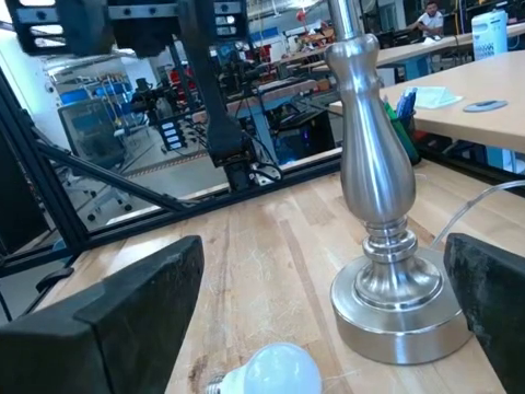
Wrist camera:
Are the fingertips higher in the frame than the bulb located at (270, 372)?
yes
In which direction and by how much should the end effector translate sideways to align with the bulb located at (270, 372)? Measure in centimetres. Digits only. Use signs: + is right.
-2.5
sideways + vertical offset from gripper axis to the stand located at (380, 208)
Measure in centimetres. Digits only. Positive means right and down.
[5.5, 4.5]
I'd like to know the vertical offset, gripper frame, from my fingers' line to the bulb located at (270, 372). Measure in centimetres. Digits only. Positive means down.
13.7
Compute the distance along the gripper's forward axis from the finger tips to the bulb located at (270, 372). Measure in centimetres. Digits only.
8.4
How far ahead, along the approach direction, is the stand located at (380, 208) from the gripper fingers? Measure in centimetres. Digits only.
15.0
